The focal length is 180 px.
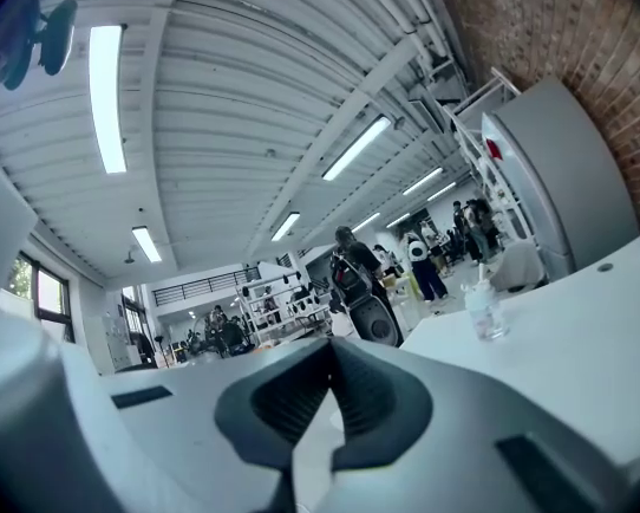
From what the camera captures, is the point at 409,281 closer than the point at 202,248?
Yes

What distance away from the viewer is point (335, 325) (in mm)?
3560

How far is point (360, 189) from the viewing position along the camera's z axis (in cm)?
414.9

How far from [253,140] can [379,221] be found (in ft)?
13.143

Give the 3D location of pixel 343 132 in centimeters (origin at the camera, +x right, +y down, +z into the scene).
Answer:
(32.2, -180.6, 227.9)

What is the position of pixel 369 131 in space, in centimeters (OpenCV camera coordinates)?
(58.8, -152.5, 186.3)

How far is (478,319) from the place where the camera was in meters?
0.370

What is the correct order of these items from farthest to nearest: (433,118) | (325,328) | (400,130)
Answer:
(325,328) > (400,130) > (433,118)

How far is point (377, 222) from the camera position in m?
4.951

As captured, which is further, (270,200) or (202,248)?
(202,248)

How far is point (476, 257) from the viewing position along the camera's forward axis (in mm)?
3574

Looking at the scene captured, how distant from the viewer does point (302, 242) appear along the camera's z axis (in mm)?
4988

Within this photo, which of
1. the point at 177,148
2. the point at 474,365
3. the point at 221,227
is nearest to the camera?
the point at 474,365

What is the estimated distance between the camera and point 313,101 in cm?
163.4

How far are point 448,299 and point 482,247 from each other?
1946 mm

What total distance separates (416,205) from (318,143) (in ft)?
11.818

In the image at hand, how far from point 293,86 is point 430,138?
2851mm

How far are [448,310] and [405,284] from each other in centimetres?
105.4

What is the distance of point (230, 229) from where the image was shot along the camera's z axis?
12.320 ft

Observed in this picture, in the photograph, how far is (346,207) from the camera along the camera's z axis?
455.2 centimetres

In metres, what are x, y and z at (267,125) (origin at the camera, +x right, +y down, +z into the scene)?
(-0.628, -1.509, 1.762)

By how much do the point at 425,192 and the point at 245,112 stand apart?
185.65 inches

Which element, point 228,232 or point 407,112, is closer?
point 407,112
